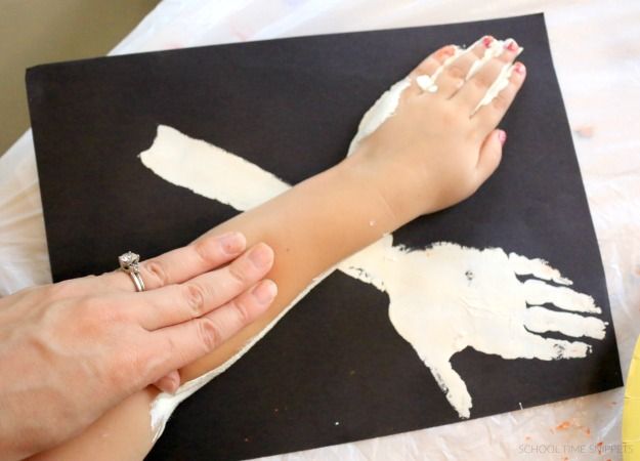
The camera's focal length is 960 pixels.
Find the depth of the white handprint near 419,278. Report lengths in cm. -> 52.5 centimetres
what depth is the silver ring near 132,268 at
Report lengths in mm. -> 472 millimetres
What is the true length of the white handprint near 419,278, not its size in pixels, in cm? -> 26.3 centimetres
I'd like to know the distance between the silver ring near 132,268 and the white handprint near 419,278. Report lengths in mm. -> 156 millimetres
